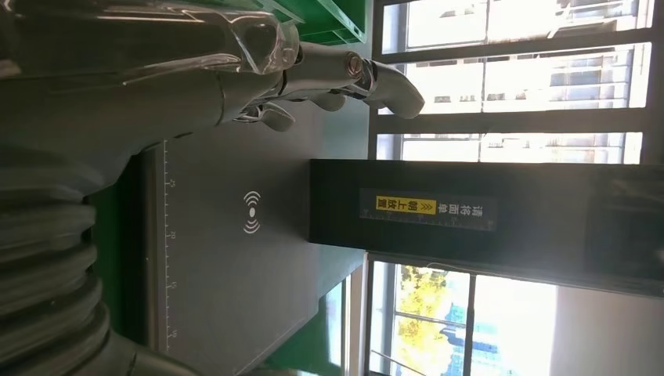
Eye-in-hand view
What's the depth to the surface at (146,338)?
approx. 31.2cm
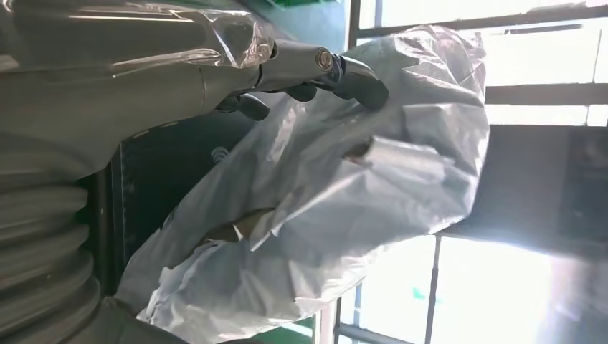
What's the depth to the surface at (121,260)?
approx. 28.8cm
